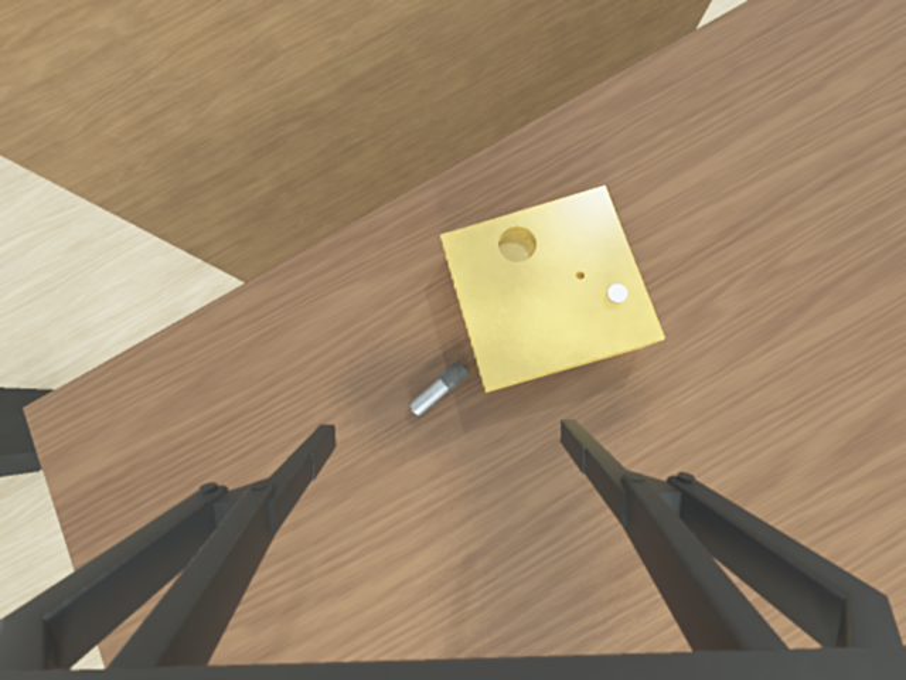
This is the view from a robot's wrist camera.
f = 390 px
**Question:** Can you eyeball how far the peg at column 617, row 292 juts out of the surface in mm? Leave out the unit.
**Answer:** 6

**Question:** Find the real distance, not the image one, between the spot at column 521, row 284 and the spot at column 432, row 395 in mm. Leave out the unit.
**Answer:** 104

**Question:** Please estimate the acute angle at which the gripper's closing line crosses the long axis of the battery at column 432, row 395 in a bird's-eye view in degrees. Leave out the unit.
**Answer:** 39

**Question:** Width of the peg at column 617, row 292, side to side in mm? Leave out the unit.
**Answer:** 12

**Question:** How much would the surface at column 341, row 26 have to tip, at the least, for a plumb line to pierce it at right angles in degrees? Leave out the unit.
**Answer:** 90

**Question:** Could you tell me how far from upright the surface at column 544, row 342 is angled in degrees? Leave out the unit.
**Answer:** 90

